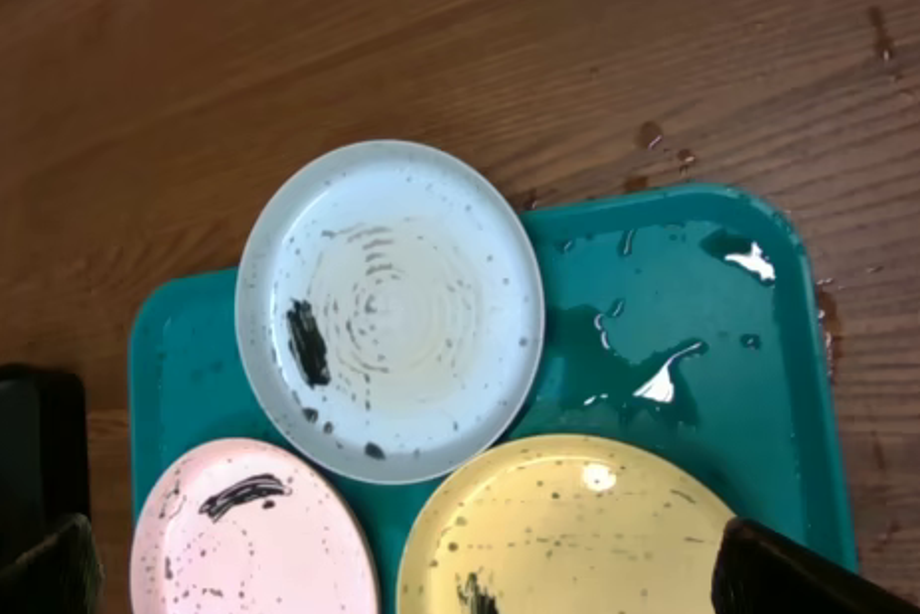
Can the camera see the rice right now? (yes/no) no
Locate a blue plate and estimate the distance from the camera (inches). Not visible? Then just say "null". column 394, row 308, 14in
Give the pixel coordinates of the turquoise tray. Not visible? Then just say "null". column 728, row 338
